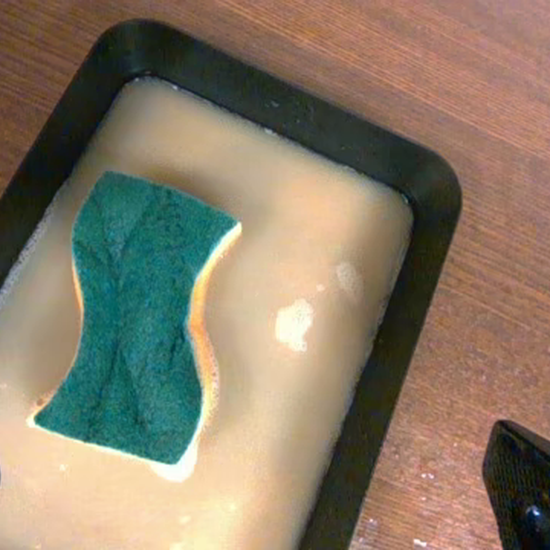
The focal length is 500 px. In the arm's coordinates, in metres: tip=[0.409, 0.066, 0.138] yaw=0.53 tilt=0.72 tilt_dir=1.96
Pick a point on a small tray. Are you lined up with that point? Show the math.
Small tray: at (142, 48)
Spot straight below the gripper: (204, 426)
Offset right in the image ≈ -0.037 m
Offset up in the image ≈ 0.185 m
Image right, in the arm's axes = (cos(yaw), sin(yaw)) = (cos(0.53), sin(0.53)) = (0.863, 0.506)
Image up, in the arm's axes = (-sin(yaw), cos(yaw)) = (-0.506, 0.863)
Move = offset right × image right + offset up × image up = -0.037 × (0.863, 0.506) + 0.185 × (-0.506, 0.863) = (-0.126, 0.141) m
Target = tip + move = (0.409, 0.066) + (-0.126, 0.141) = (0.283, 0.207) m
Length of the move = √((-0.126)² + 0.141²) = 0.189 m
Lined up (within 0.02 m)? 0.189 ≥ 0.02, so no
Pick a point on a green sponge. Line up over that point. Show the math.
Green sponge: at (126, 404)
Spot straight below the gripper: (204, 426)
Offset right in the image ≈ -0.032 m
Offset up in the image ≈ 0.008 m
Image right, in the arm's axes = (cos(yaw), sin(yaw)) = (cos(0.53), sin(0.53)) = (0.863, 0.506)
Image up, in the arm's axes = (-sin(yaw), cos(yaw)) = (-0.506, 0.863)
Move = offset right × image right + offset up × image up = -0.032 × (0.863, 0.506) + 0.008 × (-0.506, 0.863) = (-0.032, -0.009) m
Target = tip + move = (0.409, 0.066) + (-0.032, -0.009) = (0.377, 0.057) m
Length of the move = √((-0.032)² + (-0.009)²) = 0.033 m
Already lined up (within 0.02 m)? 0.033 ≥ 0.02, so no
